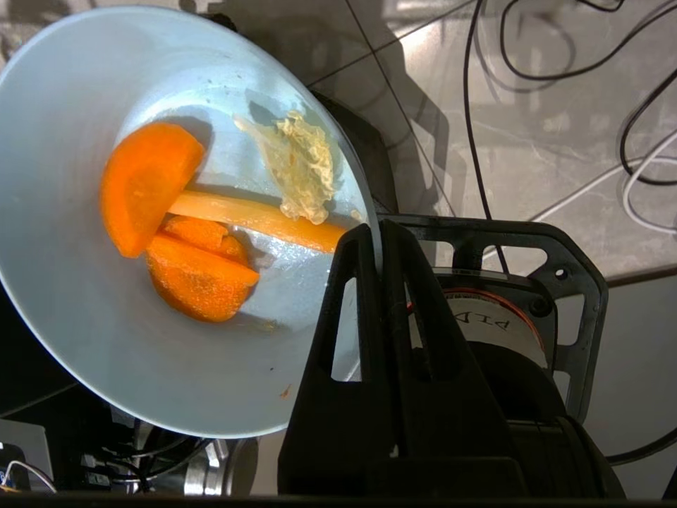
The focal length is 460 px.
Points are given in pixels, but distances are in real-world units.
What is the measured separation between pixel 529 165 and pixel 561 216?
119mm

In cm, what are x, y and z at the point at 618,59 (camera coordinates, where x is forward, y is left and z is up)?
(58.8, -36.6, 25.3)

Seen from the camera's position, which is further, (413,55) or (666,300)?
(666,300)

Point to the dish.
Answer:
(77,325)

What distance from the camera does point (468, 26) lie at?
592mm

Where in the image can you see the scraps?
(168, 212)

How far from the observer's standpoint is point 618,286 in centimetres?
83.4

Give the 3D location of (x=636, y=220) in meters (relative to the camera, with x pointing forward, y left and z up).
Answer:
(0.736, -0.486, 0.055)

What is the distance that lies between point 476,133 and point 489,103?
50 mm

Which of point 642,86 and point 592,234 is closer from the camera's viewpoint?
point 642,86

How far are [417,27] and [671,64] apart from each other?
33.1cm

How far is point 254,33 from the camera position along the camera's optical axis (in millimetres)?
639

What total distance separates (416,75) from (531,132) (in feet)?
0.63

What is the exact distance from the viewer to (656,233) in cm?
74.5

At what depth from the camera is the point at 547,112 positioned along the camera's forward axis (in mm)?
649

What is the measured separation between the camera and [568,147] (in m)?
0.68

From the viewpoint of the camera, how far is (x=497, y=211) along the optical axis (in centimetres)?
77.2

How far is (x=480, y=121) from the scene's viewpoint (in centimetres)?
67.3
